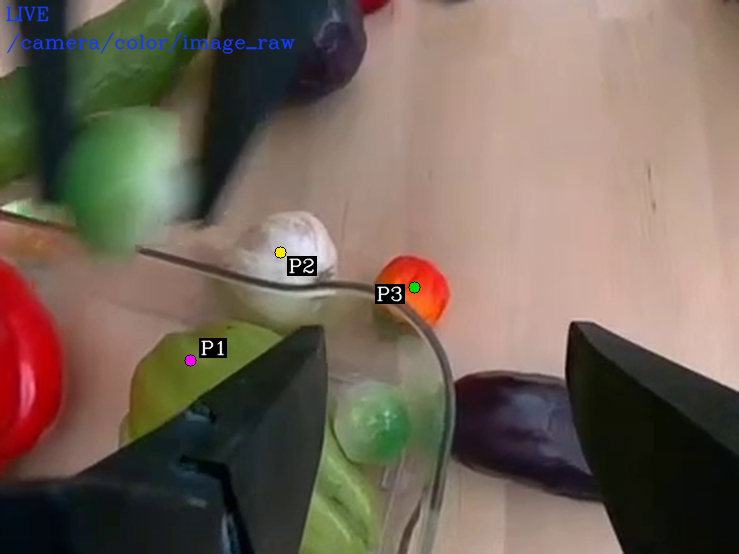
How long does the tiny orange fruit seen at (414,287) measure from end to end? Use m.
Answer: 0.030m.
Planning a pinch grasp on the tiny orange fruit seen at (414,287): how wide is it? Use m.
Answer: 0.020m.
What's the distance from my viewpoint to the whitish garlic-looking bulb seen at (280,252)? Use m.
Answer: 0.233m.
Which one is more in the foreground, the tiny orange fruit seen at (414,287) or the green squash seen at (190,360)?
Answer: The green squash.
